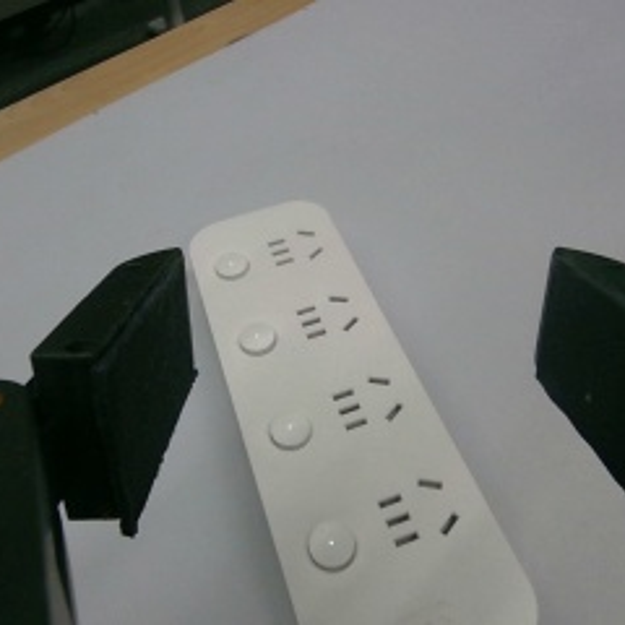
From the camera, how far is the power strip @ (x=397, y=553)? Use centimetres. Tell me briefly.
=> 17.4cm from the camera.
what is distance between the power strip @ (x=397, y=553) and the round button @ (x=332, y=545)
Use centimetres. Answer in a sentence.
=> I'd say 2.0cm.
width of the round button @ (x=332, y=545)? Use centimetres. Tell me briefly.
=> roughly 1.5cm
